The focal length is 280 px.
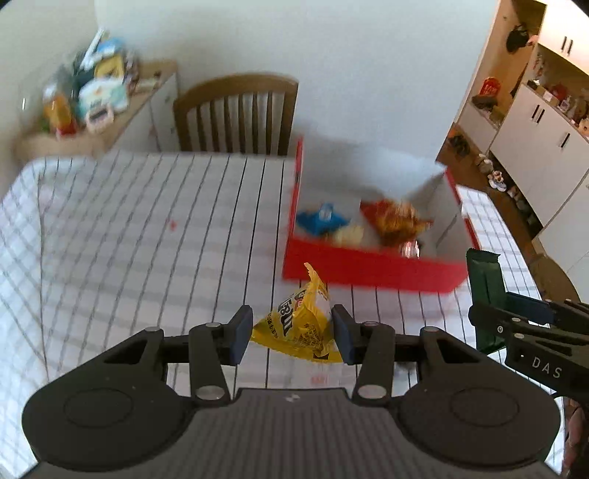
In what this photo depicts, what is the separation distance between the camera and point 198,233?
43.0 cm

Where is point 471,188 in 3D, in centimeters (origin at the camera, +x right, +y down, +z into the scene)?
(151.4, -47.9, 193.1)

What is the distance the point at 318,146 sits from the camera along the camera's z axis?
0.441 m

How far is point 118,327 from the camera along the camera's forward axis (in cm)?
31.9

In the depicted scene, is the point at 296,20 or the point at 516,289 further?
the point at 296,20

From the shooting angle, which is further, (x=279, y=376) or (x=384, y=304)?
(x=384, y=304)

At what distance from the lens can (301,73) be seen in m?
0.957

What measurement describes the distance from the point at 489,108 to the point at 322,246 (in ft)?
9.978

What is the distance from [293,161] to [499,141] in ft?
8.145

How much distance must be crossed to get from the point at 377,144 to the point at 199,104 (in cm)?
86.8

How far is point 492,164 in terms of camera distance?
6.673 ft

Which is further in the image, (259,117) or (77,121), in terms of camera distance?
(259,117)

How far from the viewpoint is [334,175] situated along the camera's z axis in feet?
1.594

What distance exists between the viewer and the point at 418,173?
46.0 centimetres

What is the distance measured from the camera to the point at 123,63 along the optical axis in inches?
27.34

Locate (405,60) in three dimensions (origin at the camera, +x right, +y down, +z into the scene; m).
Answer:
(0.475, -0.765, 0.883)

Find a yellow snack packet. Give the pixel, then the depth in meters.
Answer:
(300, 324), 0.134 meters

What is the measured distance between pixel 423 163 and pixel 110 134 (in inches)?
28.25
